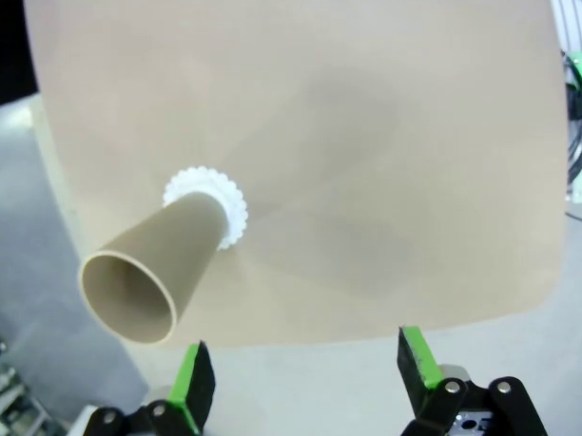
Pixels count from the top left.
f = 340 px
Is the spot at pixel (x=71, y=362) in front of the spot at pixel (x=286, y=125), as seen from the camera? Write 1 for yes and 0 for no.
0
Does the tan cup located at (x=152, y=274) lie beyond 20 inches of the camera? Write 1 for yes and 0 for no.
0
Depth to the spot at pixel (x=309, y=323), please. Reply in plain English.
Relative to the camera, the spot at pixel (x=309, y=323) sits at a depth of 16.3 inches.
Now find how far the tan cup located at (x=152, y=274) is from the spot at pixel (x=71, y=362). Reply in plain English.
The Euclidean distance from the spot at pixel (x=71, y=362) to the tan cup located at (x=152, y=274) measures 100.6 inches.
How far from the camera would you say the spot at pixel (x=551, y=411) is? Reply in plain English.
The depth of the spot at pixel (x=551, y=411) is 51.9 inches.
Is the spot at pixel (x=495, y=149) nearer than 20 inches to the camera or not? Write 1 for yes and 0 for no.
1
What's the 3D distance the spot at pixel (x=286, y=125) to the spot at pixel (x=551, y=411)? Reply in plain English.
Straight-line distance, the spot at pixel (x=286, y=125) to the spot at pixel (x=551, y=411): 84.0 inches.
